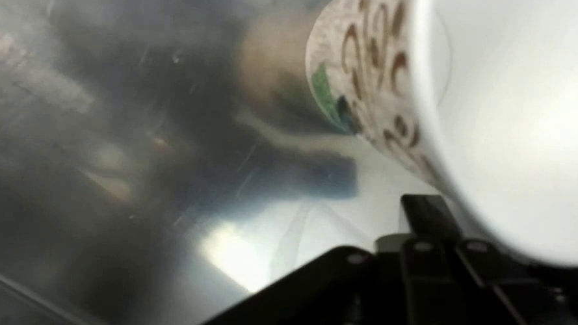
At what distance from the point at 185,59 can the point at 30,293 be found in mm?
99

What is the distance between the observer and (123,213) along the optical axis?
0.182 meters

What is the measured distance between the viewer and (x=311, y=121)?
0.632ft

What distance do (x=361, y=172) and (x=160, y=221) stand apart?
83 mm

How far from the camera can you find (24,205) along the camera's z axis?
0.174 meters

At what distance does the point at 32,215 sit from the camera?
17.5 cm

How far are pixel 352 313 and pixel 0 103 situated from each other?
13.3cm

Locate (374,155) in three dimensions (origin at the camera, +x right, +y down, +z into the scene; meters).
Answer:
(0.037, -0.003, 0.202)

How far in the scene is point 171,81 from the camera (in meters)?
0.178

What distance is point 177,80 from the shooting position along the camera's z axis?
0.178 m

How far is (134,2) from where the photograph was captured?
0.171 metres

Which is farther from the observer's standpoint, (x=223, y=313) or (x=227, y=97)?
(x=227, y=97)

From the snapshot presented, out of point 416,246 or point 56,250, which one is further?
point 56,250

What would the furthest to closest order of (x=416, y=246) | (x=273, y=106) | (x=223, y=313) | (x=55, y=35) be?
1. (x=273, y=106)
2. (x=55, y=35)
3. (x=416, y=246)
4. (x=223, y=313)

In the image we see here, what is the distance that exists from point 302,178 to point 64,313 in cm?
10.1

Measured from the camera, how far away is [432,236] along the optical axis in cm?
13.1

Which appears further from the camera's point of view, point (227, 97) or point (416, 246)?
point (227, 97)

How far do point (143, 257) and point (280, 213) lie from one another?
5.5 cm

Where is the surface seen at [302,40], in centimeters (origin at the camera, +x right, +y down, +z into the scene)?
(0.6, -4.7, 18.7)

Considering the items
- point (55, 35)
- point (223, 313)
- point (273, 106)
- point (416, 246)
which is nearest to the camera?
point (223, 313)

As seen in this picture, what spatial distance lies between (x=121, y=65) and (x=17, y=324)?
90 mm

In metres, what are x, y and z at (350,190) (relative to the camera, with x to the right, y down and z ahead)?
(0.027, 0.012, 0.202)

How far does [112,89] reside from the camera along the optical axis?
17.4cm
